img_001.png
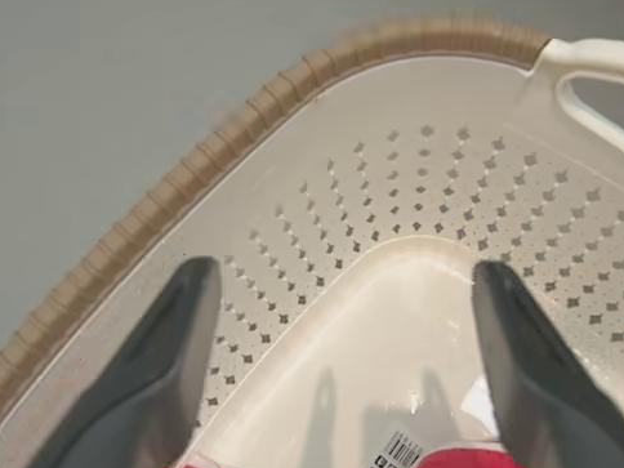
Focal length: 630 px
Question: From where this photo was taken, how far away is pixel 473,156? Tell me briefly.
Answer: About 9.5 inches.

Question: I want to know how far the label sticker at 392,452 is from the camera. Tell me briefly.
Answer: Depth: 11.4 inches.

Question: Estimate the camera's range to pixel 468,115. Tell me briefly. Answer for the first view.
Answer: Somewhere near 8.6 inches.

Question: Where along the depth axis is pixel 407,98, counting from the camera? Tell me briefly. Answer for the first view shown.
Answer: I'd estimate 8.3 inches.

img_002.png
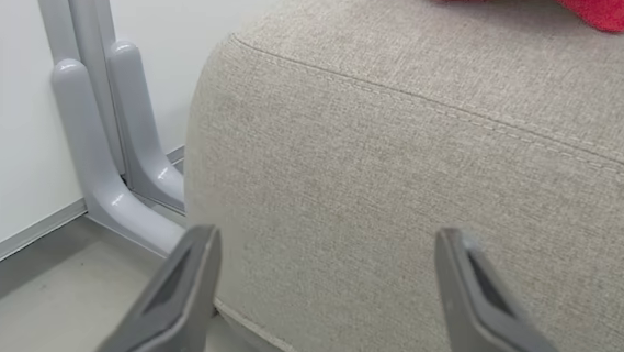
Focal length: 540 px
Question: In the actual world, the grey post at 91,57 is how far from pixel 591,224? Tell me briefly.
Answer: Somewhere around 19.8 inches.

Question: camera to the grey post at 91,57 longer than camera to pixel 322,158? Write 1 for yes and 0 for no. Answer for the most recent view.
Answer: 1

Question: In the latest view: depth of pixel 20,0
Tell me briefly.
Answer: Roughly 19.1 inches from the viewpoint.

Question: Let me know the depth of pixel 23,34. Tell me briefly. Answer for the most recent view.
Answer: Depth: 19.6 inches.

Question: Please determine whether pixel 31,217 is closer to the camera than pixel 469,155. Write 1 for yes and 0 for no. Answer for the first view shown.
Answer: 0

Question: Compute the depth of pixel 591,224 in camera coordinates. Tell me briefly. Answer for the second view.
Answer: That's 9.3 inches.

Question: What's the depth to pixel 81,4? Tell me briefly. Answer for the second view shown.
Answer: I'd estimate 21.3 inches.

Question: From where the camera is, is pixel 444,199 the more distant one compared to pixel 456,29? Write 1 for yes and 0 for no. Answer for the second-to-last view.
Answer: 1

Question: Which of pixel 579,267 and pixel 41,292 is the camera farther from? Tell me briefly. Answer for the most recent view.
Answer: Pixel 41,292 lies farther out.

